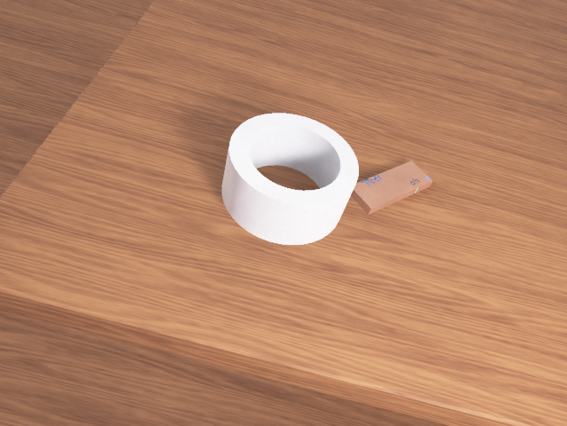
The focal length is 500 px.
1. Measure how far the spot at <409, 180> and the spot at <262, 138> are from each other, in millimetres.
149 mm
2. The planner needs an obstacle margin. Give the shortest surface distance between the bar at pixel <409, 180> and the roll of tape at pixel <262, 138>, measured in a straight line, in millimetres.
9 mm
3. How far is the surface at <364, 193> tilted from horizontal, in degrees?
1°
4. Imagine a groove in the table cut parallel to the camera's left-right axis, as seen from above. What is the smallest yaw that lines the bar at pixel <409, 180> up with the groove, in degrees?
35°
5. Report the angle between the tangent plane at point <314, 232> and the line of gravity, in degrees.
0°
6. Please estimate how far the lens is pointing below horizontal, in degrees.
47°
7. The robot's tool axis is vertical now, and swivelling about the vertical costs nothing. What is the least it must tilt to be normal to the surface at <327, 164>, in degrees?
90°
